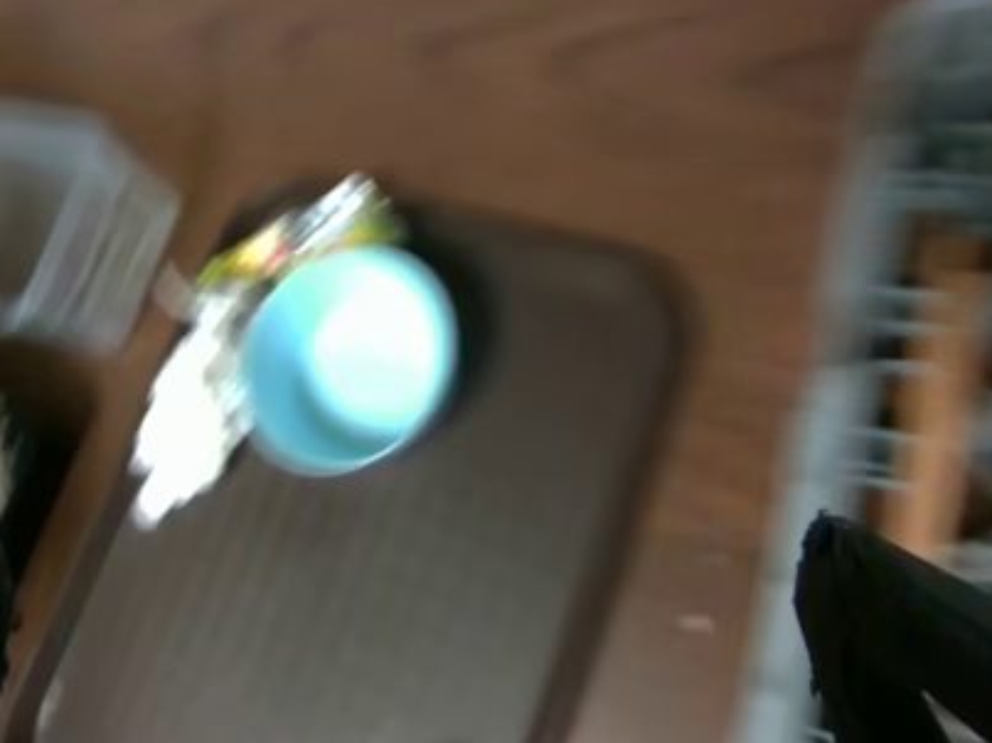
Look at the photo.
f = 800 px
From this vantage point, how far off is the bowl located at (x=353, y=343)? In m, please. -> It's 0.470 m away.
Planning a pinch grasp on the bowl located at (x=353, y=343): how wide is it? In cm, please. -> 12.0 cm wide.
